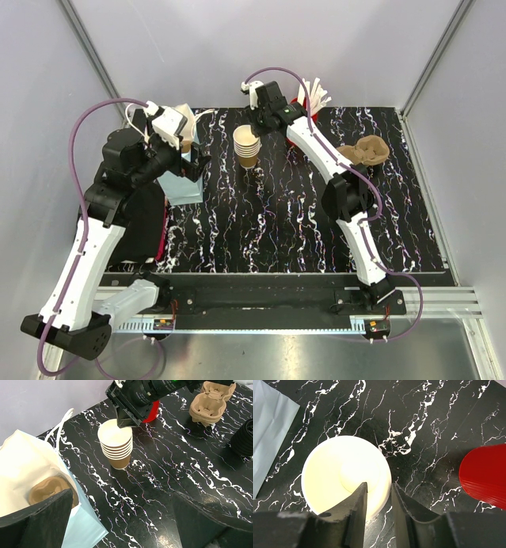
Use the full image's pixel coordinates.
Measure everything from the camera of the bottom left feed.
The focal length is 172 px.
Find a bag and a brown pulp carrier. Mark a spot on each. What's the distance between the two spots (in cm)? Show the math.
Bag: at (84, 528), depth: about 30.8 cm
Brown pulp carrier: at (209, 403), depth: about 60.3 cm
Difference across the image: about 51.2 cm
Depth difference = 60.3 - 30.8 = 29.5 cm
Total distance = sqrt(difference across the image^2 + depth difference^2) = sqrt(51.2^2 + 29.5^2) = 59.1 cm
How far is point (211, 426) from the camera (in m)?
0.615
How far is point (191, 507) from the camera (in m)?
0.105
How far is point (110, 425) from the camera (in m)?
0.449
